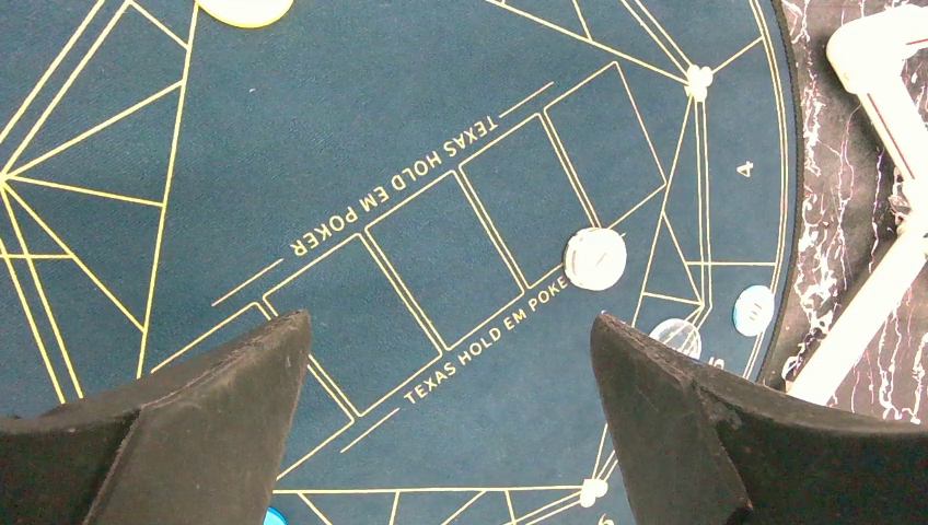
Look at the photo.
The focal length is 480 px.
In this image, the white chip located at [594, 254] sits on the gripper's right.
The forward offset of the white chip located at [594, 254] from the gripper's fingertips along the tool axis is twelve centimetres.
